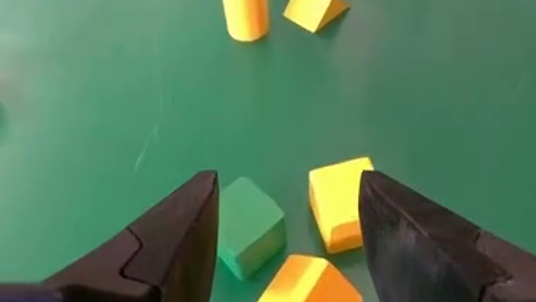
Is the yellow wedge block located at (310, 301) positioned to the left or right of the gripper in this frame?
right
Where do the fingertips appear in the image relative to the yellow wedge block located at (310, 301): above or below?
above
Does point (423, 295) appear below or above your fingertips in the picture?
below
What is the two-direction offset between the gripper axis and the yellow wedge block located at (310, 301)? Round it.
right: 0.01 m and down: 0.08 m
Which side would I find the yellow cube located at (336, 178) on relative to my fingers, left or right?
right
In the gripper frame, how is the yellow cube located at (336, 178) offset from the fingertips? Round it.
right: 0.03 m, down: 0.04 m and forward: 0.09 m
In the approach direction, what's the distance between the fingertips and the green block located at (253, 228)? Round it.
roughly 0.07 m
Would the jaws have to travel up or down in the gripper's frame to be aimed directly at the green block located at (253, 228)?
down
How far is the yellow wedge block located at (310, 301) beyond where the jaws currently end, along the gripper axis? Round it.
roughly 0.05 m
